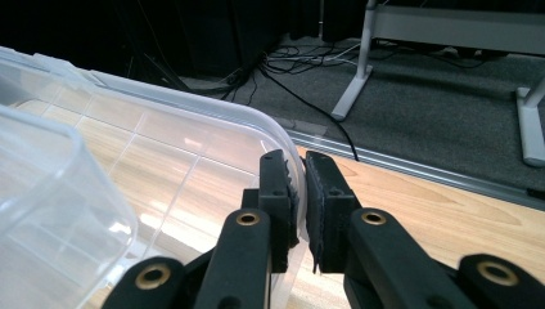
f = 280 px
<question>which one closer to camera, the spot at (445, 165) or the spot at (474, 52)?</question>
<answer>the spot at (445, 165)</answer>
<question>What depth would a depth sensor at the camera report for the spot at (496, 97)?</question>
<answer>1357 mm</answer>
<question>Estimate how far from the lens the spot at (510, 162) is.</question>
<answer>1092 mm</answer>
<question>From this vantage point, how far off is the spot at (481, 36)?</question>
<answer>1182 mm</answer>
<question>Estimate depth: the spot at (510, 287).</question>
<answer>51 mm</answer>
<question>Give me the range from the camera to the spot at (296, 25).</question>
<answer>1873 mm</answer>
<question>If I drew a straight line from the spot at (510, 162) to the spot at (510, 287), how long would it be?</question>
<answer>1374 mm</answer>
